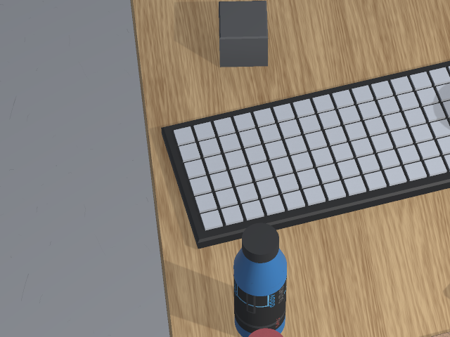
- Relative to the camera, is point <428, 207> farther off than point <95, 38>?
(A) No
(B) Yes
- (A)
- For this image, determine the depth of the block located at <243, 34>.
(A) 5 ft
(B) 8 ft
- (A)
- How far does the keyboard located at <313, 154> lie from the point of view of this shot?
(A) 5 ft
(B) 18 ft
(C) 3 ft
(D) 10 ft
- (A)
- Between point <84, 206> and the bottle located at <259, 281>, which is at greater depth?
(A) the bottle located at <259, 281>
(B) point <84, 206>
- (B)
